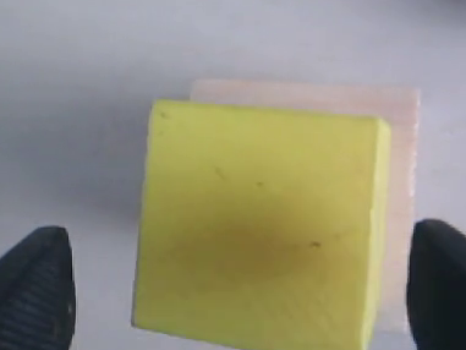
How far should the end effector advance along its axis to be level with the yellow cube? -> 1.2 inches
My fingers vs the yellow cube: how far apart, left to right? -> right by 0.3 inches
